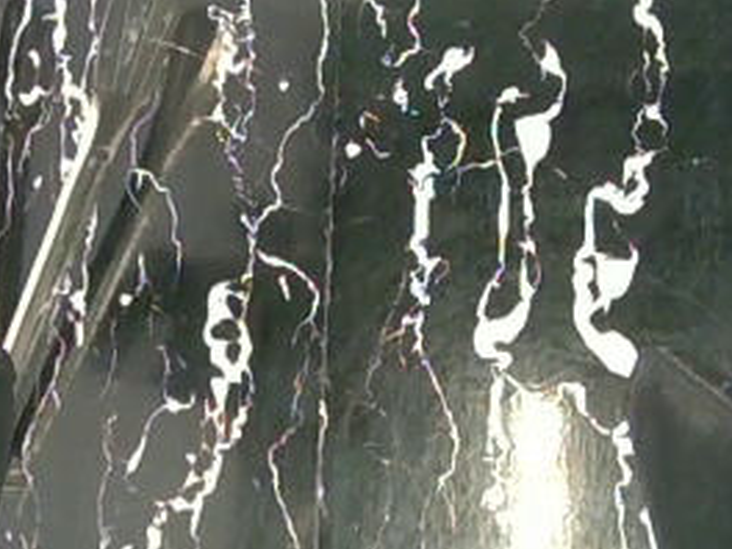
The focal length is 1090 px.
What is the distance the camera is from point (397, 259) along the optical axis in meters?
0.43

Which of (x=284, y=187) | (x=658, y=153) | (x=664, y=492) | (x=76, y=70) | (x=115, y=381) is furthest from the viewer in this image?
(x=76, y=70)

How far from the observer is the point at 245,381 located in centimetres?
46.7

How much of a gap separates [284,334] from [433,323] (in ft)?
0.23

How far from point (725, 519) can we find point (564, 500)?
0.926ft

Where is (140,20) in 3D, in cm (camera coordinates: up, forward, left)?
(12.4, 52.4, 11.1)

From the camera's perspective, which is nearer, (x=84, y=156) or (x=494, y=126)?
(x=494, y=126)

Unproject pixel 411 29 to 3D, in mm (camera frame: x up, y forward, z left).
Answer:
(101, 444, -19)

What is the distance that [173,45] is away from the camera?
1.678 feet

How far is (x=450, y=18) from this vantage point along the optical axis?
1.426 feet

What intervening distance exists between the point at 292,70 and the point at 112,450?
193 millimetres

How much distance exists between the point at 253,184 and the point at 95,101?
0.11m

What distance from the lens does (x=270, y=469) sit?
455 mm

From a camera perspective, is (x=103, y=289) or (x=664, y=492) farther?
(x=103, y=289)

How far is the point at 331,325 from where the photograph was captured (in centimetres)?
44.7

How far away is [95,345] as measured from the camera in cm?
51.4

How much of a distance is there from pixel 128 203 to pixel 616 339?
0.24 meters

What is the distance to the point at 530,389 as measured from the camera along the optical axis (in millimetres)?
400

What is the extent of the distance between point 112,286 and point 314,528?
0.16m

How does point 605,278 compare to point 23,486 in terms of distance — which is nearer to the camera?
point 605,278

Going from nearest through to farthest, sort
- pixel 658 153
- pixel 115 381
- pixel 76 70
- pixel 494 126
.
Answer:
pixel 658 153 → pixel 494 126 → pixel 115 381 → pixel 76 70

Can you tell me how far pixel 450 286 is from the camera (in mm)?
421

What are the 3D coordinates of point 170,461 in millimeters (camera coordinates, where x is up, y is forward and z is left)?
(-83, 483, 87)
